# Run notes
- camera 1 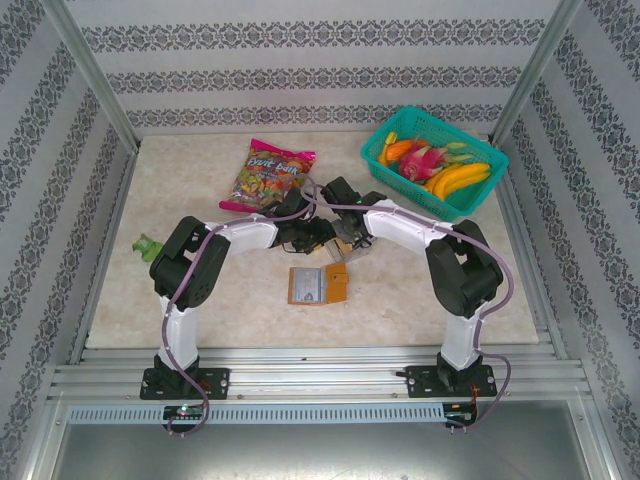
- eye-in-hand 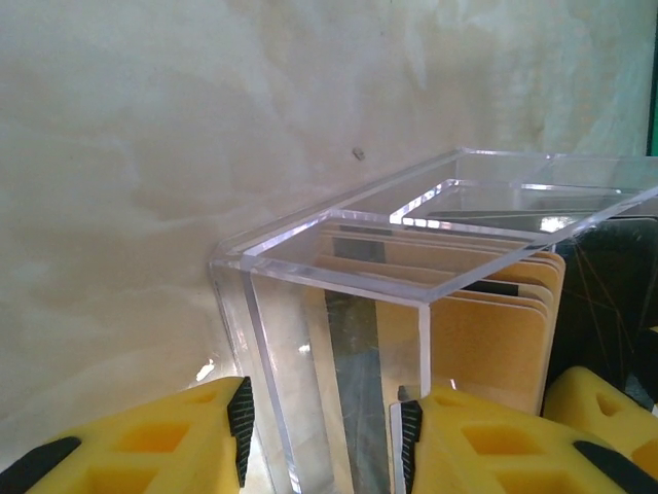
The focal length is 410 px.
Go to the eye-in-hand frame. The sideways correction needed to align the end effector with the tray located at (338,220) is 3mm to the right.
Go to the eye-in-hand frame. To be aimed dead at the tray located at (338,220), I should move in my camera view up.
